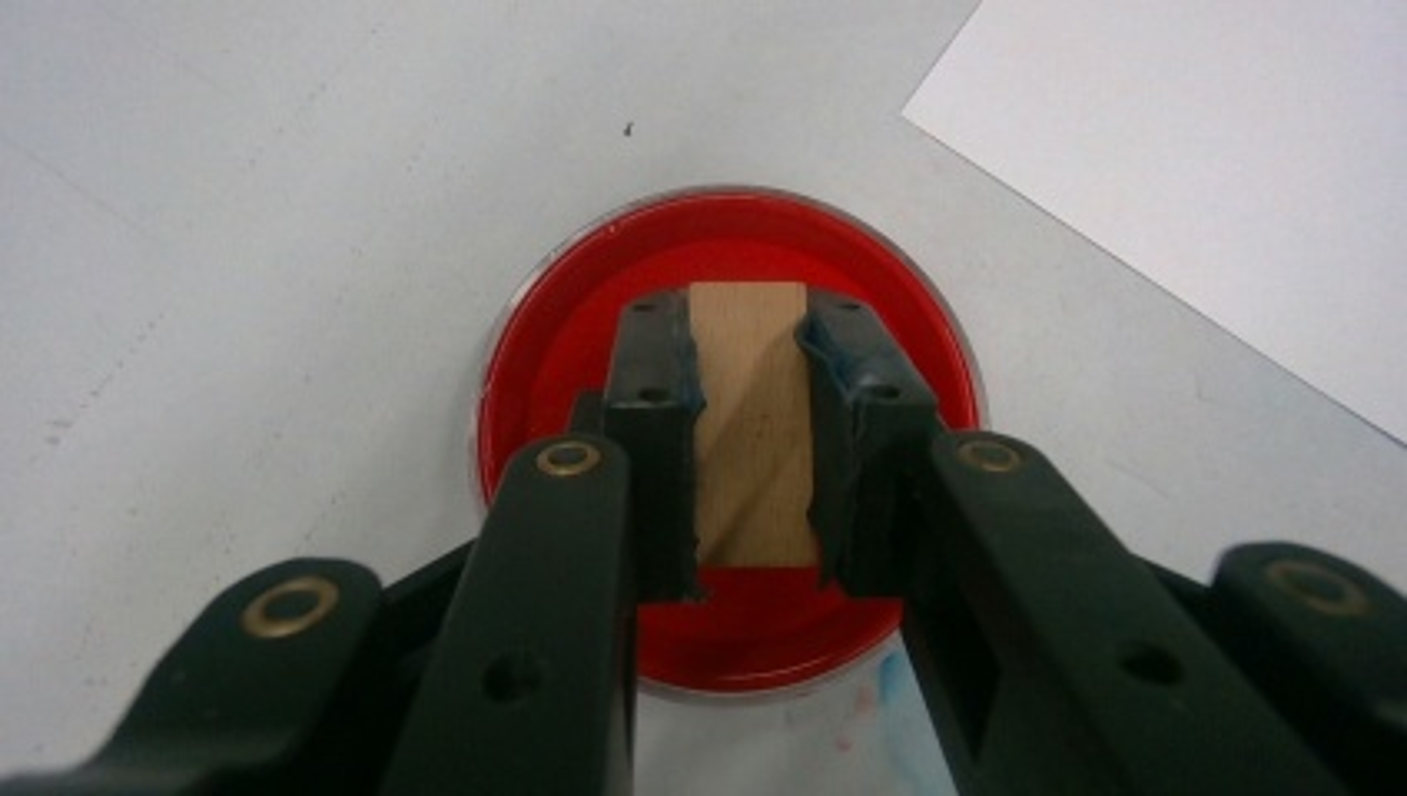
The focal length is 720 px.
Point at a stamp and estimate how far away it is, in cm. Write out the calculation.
Pixel: (751, 426)
Edges: (748, 282), (755, 567)
Size in the image = sqrt((755 - 748)^2 + (567 - 282)^2) = 285 px
Actual size: about 4.0 cm
Distance = focal length * actual size / size in the image = 720 * 4.0 / 285 = 10.1 cm
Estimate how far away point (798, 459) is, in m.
0.099
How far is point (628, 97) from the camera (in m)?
0.133
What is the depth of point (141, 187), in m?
0.131
